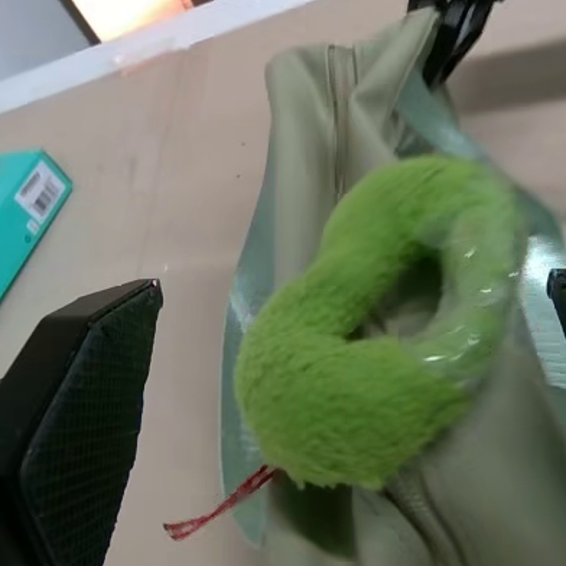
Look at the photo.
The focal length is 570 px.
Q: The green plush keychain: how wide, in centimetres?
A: ~4.0cm
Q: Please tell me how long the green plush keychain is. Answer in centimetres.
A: ~7.4cm
